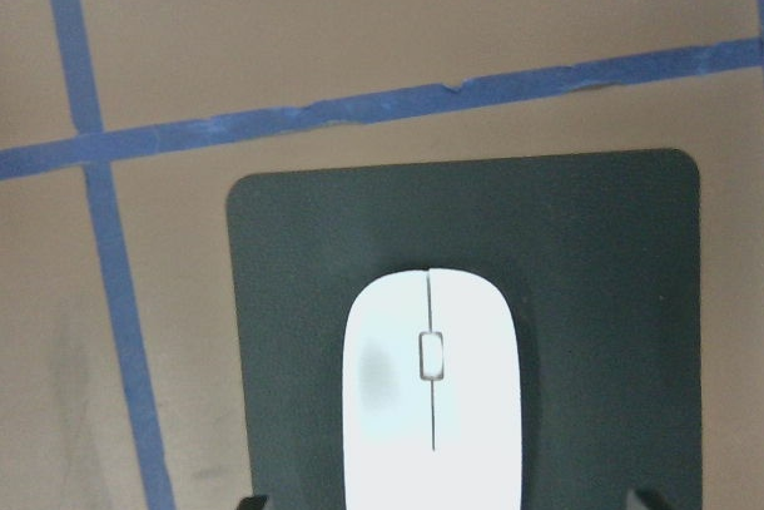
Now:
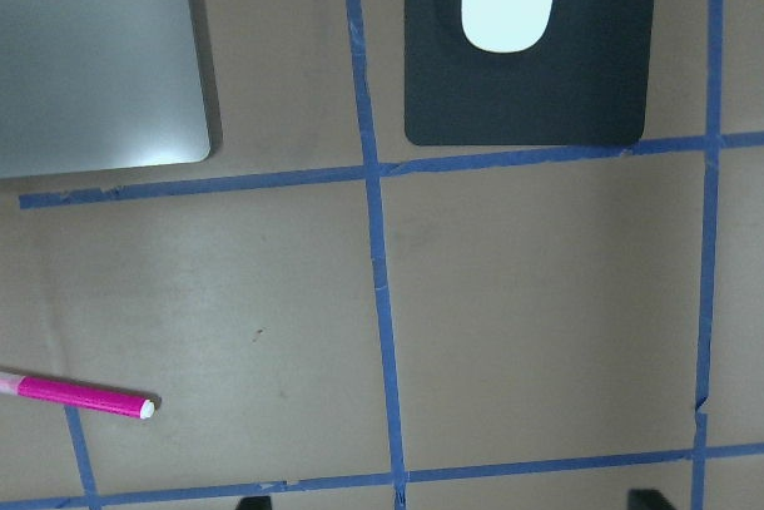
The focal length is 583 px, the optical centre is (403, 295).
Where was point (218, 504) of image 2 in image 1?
out of view
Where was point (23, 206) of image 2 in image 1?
out of view
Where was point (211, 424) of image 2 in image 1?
out of view
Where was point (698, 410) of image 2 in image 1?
out of view
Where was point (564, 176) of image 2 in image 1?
out of view
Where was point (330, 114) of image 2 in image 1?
out of view
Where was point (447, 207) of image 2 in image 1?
out of view
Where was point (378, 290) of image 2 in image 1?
out of view
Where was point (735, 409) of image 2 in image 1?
out of view
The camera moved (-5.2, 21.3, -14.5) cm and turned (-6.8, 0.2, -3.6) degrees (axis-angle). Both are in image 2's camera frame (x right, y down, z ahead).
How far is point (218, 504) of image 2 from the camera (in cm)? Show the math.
Same point in image 1: out of view, so can't triangulate
Estimated depth: about 46.6 cm
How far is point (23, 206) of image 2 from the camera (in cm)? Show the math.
Same point in image 1: out of view, so can't triangulate
Estimated depth: about 41.1 cm
